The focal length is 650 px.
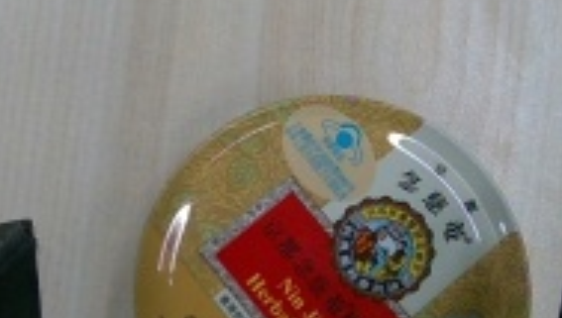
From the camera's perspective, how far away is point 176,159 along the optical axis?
140 millimetres

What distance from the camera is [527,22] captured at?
5.93 inches

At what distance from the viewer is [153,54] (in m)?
0.144

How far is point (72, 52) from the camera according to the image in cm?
14.3

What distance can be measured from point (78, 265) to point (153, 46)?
0.168 ft

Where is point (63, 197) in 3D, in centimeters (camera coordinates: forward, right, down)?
(13.7, -4.7, 0.8)

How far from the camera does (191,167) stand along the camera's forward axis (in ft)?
0.380

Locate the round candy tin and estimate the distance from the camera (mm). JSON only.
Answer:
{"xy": [334, 295], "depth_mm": 113}

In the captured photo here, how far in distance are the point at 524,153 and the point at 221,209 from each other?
0.072 meters

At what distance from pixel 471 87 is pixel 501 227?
1.62 inches

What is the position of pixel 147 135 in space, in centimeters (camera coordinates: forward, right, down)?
(14.0, -2.9, -0.5)

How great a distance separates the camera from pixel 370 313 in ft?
0.369

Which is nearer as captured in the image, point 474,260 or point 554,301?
point 474,260

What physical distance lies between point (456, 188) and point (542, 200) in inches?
1.43

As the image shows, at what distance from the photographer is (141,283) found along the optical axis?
0.112 metres

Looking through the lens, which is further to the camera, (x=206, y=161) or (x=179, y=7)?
(x=179, y=7)

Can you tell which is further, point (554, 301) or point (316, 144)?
point (554, 301)

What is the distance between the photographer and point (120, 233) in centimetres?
13.6
